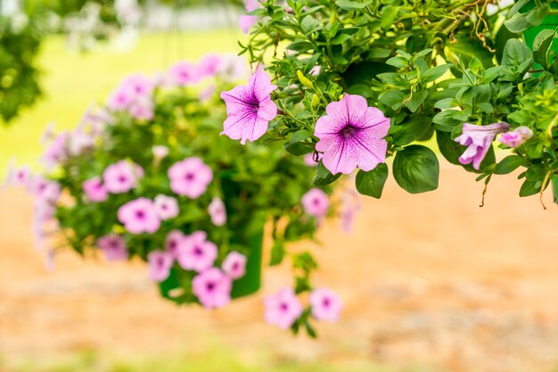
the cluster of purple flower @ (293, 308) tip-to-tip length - 12cm
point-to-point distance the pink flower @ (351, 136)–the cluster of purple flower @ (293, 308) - 79cm
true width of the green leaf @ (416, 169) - 4cm
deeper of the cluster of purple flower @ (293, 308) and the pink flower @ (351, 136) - The cluster of purple flower
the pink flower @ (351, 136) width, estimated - 6cm
